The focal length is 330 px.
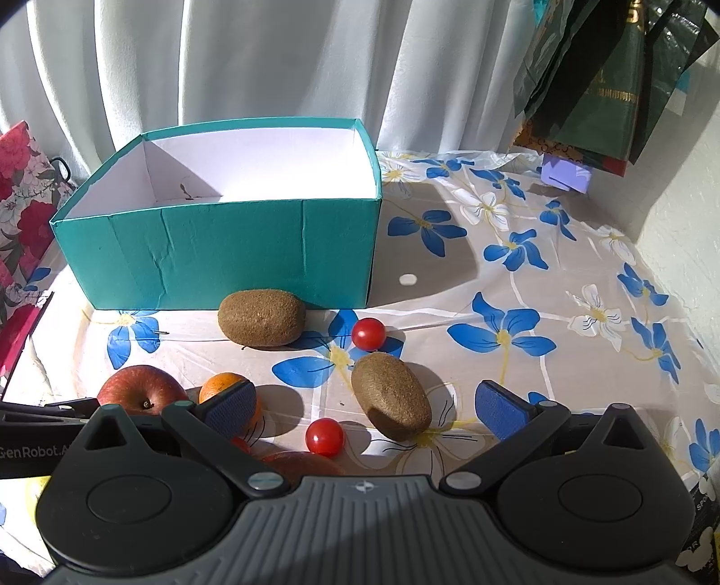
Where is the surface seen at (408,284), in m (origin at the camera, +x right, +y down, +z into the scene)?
(0.044, -0.018, 0.329)

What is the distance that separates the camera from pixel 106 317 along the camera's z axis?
0.848 feet

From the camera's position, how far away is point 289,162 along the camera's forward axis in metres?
0.388

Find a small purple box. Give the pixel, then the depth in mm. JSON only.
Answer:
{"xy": [566, 176], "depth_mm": 400}

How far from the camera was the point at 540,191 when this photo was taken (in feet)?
1.760

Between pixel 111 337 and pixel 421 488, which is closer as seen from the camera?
pixel 421 488

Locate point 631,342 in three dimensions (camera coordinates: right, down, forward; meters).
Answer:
(0.314, 0.046, 0.301)

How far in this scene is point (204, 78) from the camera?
37.6 cm

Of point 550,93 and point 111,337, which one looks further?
point 550,93

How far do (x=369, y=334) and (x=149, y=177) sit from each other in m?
0.369

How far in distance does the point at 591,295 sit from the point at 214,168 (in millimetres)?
505

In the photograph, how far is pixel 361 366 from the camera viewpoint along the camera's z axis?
0.226m

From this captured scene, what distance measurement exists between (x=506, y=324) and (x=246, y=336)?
9.15 inches

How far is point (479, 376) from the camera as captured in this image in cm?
26.1

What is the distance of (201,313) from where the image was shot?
27.8cm

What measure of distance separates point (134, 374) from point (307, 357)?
5.25 inches

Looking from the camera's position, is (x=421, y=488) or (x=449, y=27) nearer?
(x=421, y=488)

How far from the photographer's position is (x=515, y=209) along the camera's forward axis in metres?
0.466
